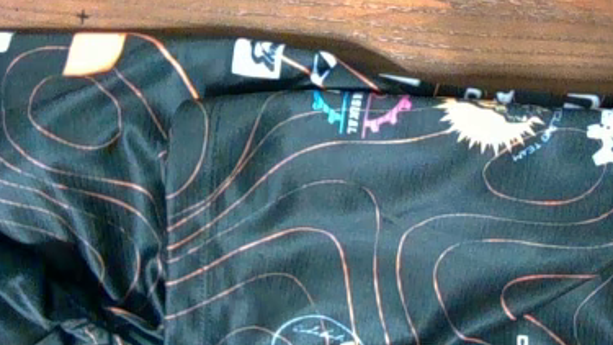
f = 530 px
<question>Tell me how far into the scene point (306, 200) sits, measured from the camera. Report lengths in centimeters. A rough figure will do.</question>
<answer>Somewhere near 22 centimeters.</answer>
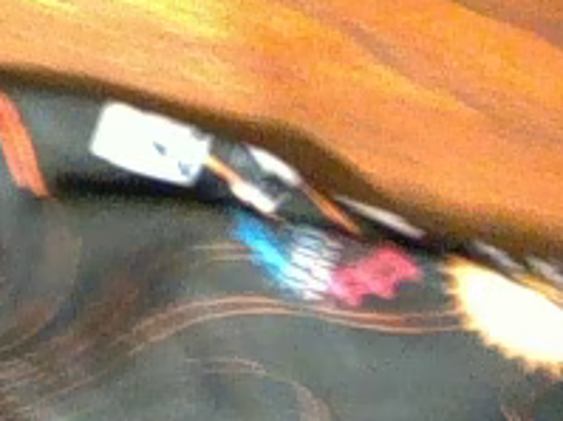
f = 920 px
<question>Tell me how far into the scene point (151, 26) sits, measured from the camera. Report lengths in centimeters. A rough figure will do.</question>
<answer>Somewhere near 24 centimeters.</answer>
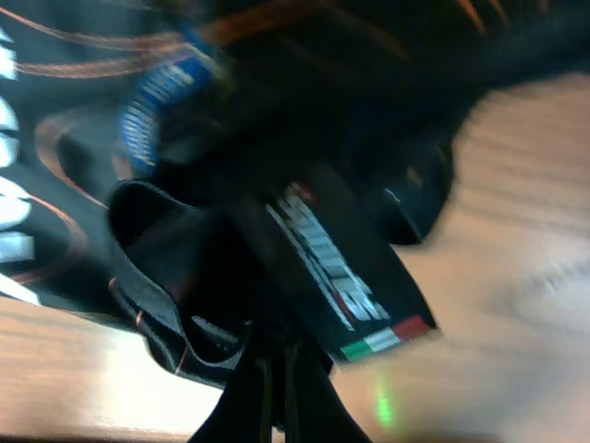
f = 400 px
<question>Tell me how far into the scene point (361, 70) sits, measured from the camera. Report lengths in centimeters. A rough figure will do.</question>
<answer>Somewhere near 11 centimeters.</answer>
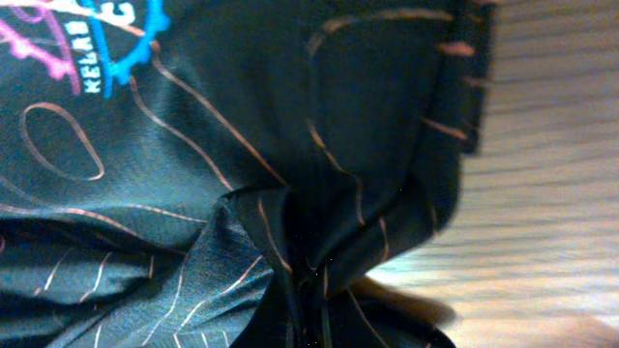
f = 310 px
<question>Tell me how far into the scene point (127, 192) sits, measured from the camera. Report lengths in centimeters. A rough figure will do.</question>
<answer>Somewhere near 9 centimeters.</answer>
